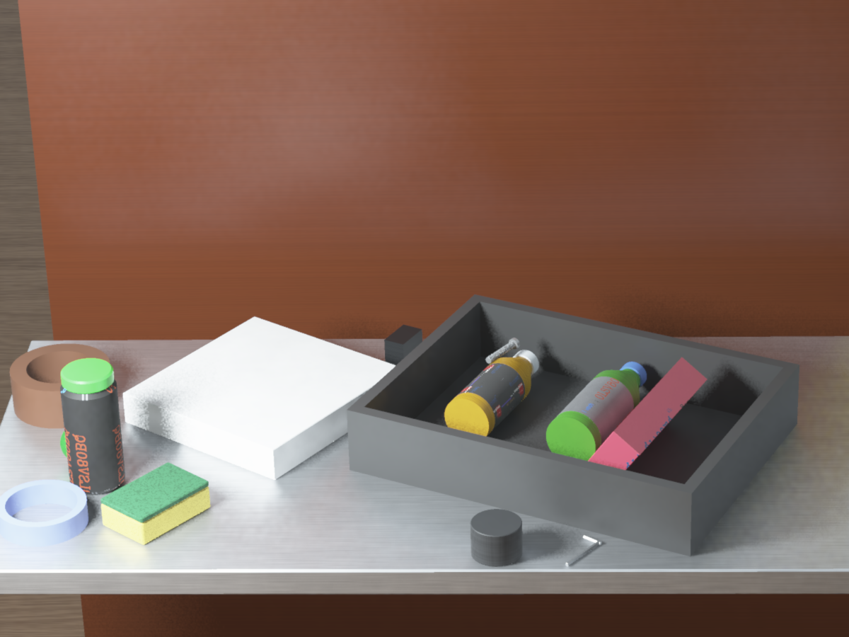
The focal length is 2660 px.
<question>between the surface at (426, 597) and the jar near (92, 425) which is further from camera</question>
<answer>The surface at (426, 597).</answer>
<question>between the bolt near (504, 349) and the surface at (8, 393) which is further from camera</question>
<answer>The surface at (8, 393).</answer>
<question>How do the surface at (456, 282) and the bottle near (596, 412) compare, which is closer to the camera?</question>
<answer>The bottle near (596, 412).</answer>
<question>What distance is there between the jar near (92, 425) and the bolt near (504, 349) in m?</question>
<answer>0.48 m.</answer>
<question>What is the depth value of the surface at (481, 344) in m?</question>
<answer>3.10 m.</answer>
<question>depth from camera for the surface at (669, 430)
(in m)</question>
<answer>2.94 m.</answer>
<question>depth from camera for the surface at (771, 521)
(in m)</question>
<answer>2.77 m.</answer>
